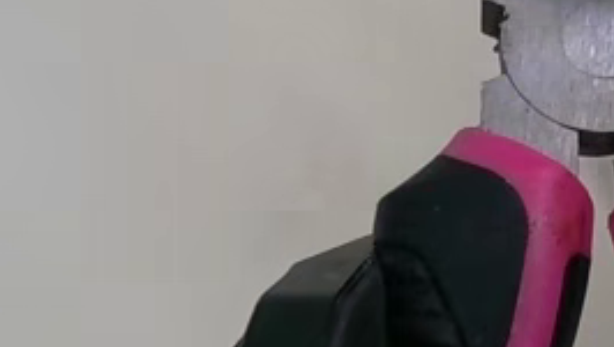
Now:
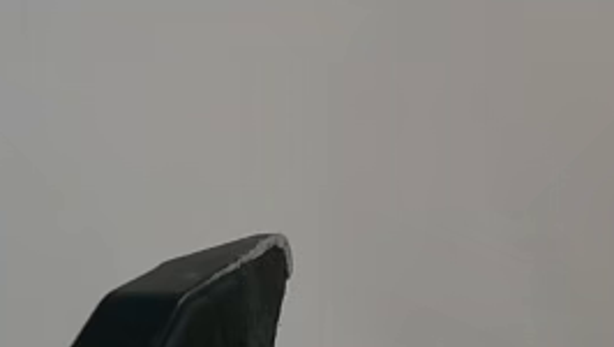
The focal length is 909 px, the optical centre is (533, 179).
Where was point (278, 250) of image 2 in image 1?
on the gripper
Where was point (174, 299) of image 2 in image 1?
on the gripper
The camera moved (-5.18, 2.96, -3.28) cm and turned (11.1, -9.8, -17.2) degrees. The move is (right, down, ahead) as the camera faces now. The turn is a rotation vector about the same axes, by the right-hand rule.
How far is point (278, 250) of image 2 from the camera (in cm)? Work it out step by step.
Match in image 1: it moves with the camera, so can't triangulate
Depth by eye ~ 10.0 cm
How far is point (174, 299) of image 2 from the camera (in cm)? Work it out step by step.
Match in image 1: it moves with the camera, so can't triangulate
Depth by eye ~ 7.2 cm
